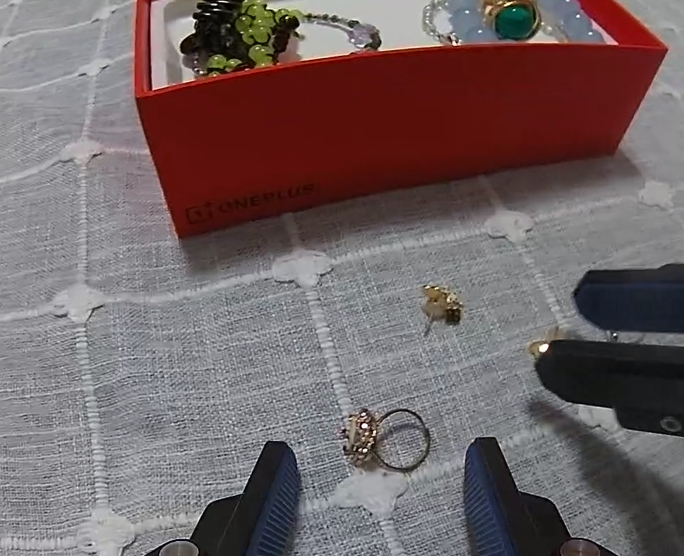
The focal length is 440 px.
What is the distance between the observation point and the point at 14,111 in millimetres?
203

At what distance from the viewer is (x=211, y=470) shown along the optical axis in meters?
0.12

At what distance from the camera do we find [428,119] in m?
0.15

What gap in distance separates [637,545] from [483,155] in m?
0.14

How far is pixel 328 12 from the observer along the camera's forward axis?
17.7 cm

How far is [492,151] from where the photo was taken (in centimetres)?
17.4

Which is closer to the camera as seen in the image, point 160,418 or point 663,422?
point 663,422

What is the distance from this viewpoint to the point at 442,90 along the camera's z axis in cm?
14.5

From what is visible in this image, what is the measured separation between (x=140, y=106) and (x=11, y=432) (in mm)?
97

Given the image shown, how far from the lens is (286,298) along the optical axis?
5.99 inches

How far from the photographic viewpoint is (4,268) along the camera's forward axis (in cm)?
15.3

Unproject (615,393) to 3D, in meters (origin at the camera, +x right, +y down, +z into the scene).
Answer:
(0.060, 0.025, 0.101)

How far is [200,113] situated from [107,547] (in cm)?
11.3

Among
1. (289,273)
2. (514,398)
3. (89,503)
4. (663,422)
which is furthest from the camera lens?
(289,273)

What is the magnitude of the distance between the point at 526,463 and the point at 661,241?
10.5cm

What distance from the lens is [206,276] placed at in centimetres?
15.6

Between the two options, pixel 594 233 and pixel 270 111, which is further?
pixel 594 233

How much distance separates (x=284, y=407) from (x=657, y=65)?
176mm

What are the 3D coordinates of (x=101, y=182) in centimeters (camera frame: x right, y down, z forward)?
(-9.0, -3.6, 17.6)

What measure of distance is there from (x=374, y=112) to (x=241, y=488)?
0.11 m

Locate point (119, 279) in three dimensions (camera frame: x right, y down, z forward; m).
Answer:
(-0.070, 0.000, 0.153)

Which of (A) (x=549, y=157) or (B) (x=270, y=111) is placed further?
(A) (x=549, y=157)

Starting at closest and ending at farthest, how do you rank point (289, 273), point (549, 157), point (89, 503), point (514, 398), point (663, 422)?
point (663, 422), point (89, 503), point (514, 398), point (289, 273), point (549, 157)
